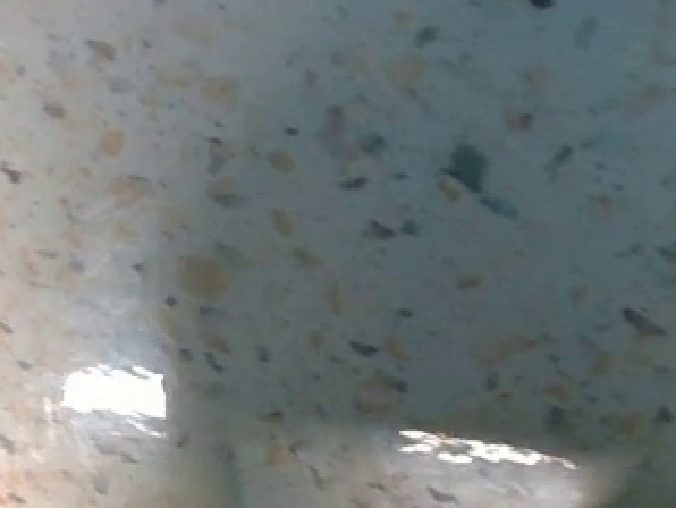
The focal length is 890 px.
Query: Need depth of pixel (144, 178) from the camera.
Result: roughly 8.2 centimeters
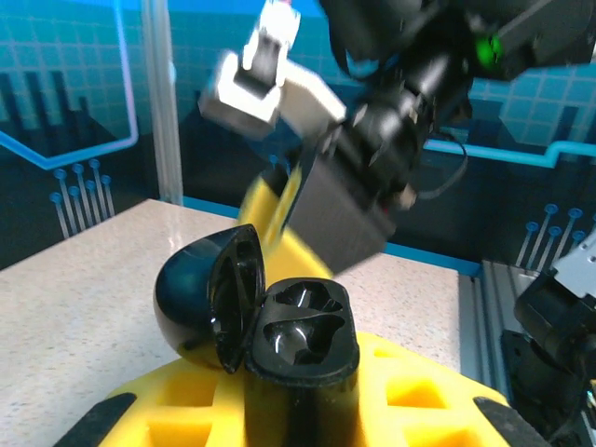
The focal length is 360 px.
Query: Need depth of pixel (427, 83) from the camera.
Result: roughly 22.3 centimeters
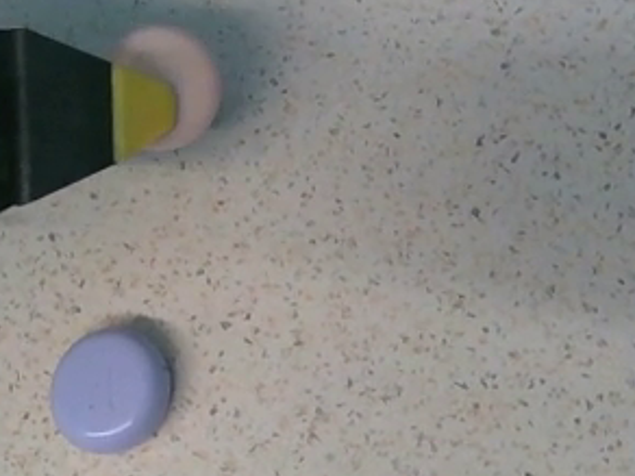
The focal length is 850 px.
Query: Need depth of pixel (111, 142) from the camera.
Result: roughly 29.4 centimeters
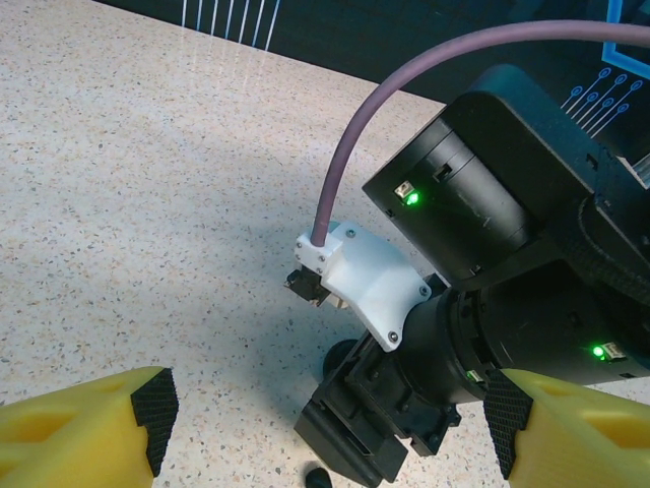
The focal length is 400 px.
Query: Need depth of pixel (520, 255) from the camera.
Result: roughly 13.6 centimeters
